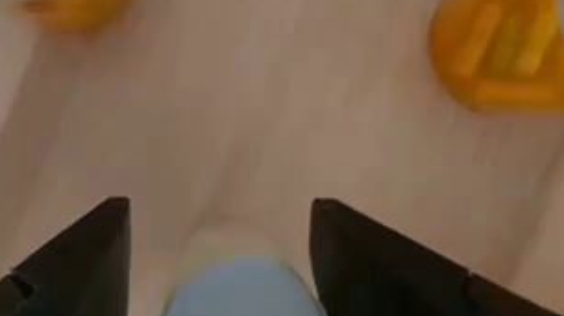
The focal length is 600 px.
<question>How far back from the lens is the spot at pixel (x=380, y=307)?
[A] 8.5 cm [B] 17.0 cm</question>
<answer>A</answer>
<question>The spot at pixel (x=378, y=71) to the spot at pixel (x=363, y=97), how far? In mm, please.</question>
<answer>8 mm</answer>
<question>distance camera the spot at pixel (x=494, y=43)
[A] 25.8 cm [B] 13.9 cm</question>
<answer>B</answer>
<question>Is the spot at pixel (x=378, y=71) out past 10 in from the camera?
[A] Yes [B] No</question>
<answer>B</answer>
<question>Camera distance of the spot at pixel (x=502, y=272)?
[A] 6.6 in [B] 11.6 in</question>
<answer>A</answer>
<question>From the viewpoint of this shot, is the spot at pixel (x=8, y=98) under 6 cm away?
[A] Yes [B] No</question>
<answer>B</answer>
